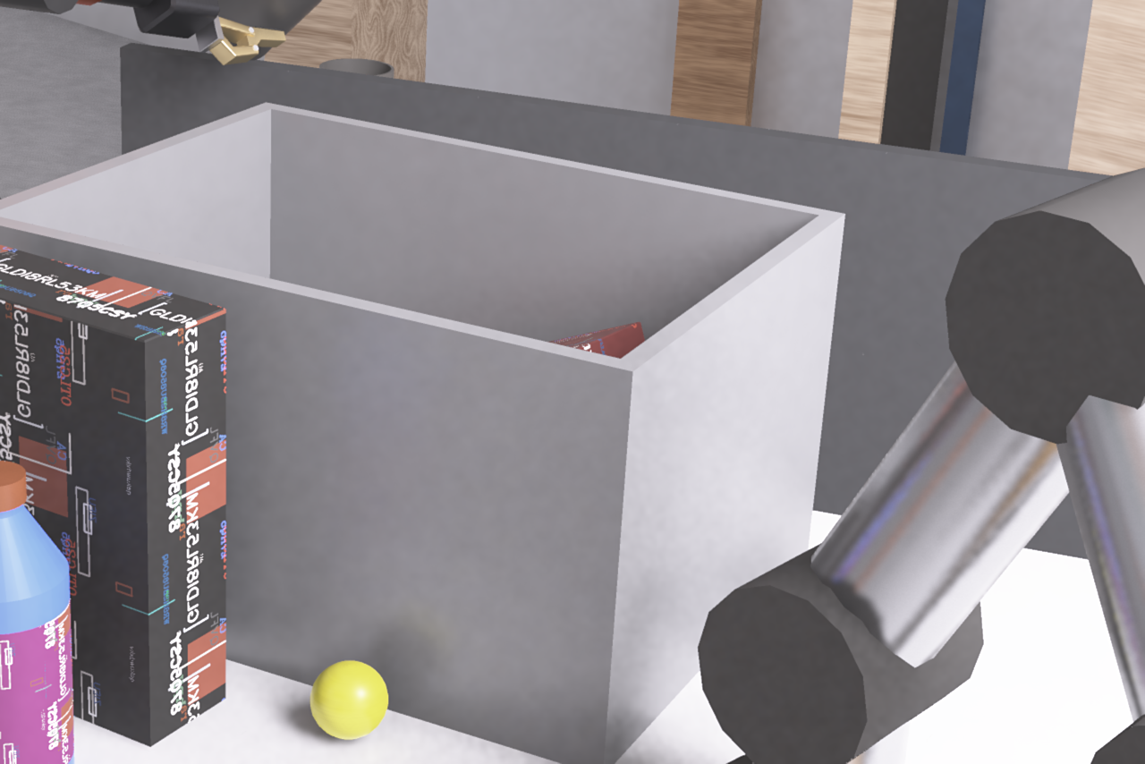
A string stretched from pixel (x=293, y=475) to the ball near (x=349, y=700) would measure 12.0 cm.
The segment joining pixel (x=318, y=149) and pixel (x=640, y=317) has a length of 24.1 cm.
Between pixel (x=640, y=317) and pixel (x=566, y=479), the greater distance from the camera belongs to pixel (x=640, y=317).
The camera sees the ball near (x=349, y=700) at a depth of 110.0 cm.
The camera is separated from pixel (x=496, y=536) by 108.6 cm.
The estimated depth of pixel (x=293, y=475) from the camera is 113.0 cm.
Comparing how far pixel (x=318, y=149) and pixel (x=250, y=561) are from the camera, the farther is pixel (x=318, y=149).
